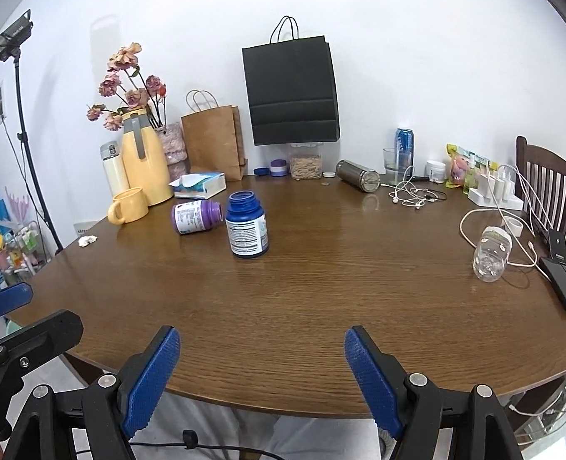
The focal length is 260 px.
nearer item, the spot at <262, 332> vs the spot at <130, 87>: The spot at <262, 332>.
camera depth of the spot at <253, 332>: 27.2 cm.
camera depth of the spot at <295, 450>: 24.5 cm.
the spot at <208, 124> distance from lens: 79.3 cm.
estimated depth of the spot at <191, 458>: 22.6 cm.
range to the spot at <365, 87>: 71.1 cm.
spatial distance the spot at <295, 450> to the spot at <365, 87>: 91.8 cm.
